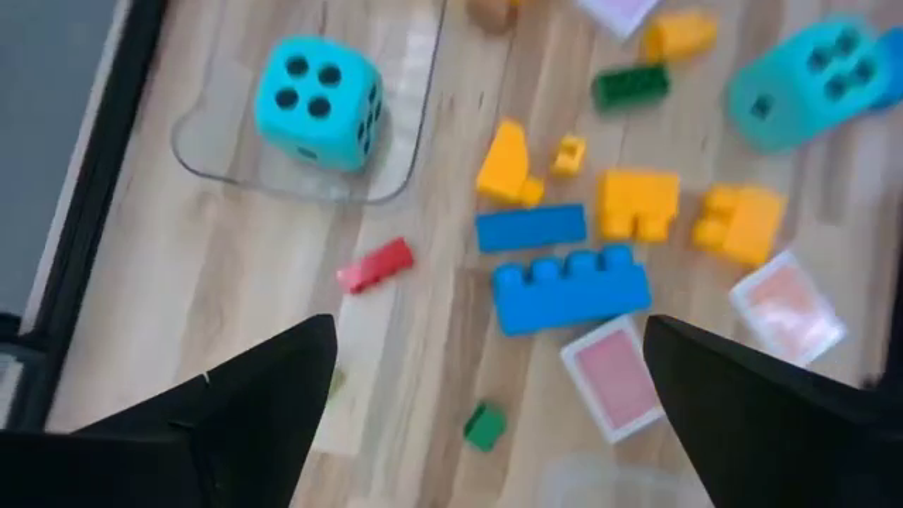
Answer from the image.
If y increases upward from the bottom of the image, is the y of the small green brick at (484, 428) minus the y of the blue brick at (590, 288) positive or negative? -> negative
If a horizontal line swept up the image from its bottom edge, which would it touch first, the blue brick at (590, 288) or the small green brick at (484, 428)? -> the small green brick
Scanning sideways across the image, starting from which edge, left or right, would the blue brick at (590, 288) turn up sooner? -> right
